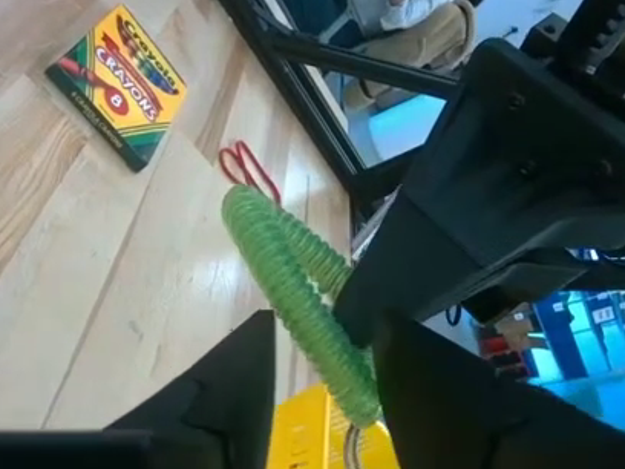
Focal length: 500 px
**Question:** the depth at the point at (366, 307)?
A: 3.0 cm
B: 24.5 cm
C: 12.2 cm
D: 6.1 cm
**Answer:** C

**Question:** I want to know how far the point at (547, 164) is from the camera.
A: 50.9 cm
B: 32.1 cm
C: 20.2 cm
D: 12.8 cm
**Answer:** D

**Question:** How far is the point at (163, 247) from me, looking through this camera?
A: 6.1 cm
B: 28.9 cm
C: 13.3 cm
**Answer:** B

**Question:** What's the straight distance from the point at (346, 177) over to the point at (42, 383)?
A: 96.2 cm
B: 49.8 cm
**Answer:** B

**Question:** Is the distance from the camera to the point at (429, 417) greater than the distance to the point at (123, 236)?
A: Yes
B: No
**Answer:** B

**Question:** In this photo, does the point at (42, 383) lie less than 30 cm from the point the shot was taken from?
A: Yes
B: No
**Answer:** A

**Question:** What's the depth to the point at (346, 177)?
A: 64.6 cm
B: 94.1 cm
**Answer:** A

